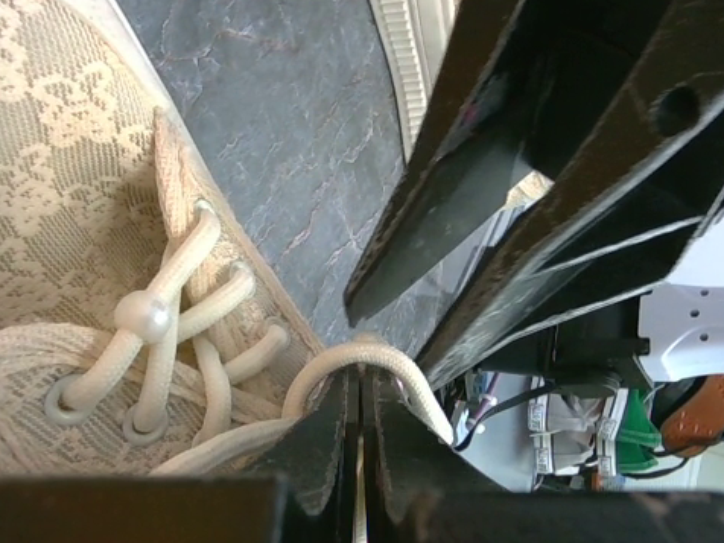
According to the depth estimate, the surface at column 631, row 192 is 146 mm from the camera.
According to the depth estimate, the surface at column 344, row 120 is 297 mm from the camera.
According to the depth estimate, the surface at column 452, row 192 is 153 mm from the camera.
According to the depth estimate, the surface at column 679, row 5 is 106 mm from the camera.
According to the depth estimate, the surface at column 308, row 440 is 92 mm from the camera.
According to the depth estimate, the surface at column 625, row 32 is 135 mm from the camera.
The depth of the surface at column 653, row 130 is 112 mm.
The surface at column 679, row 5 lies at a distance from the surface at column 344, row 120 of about 204 mm.
